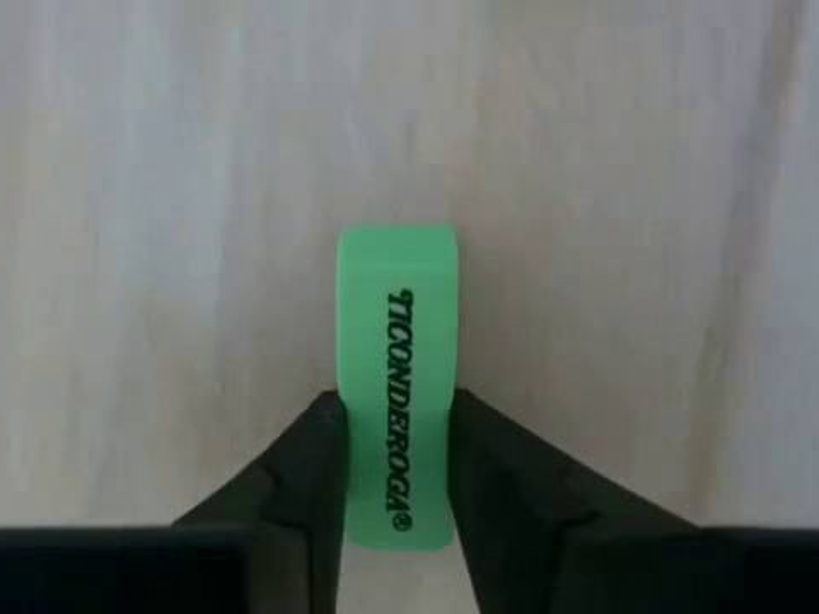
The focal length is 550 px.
> How wide is the eraser at pixel 396,258 from the gripper's point of view?
Approx. 20 millimeters.
> How far back from the lens is the eraser at pixel 396,258?
Approx. 95 millimeters.
> Measure the eraser at pixel 396,258 for me, longest side.
Approx. 59 millimeters.
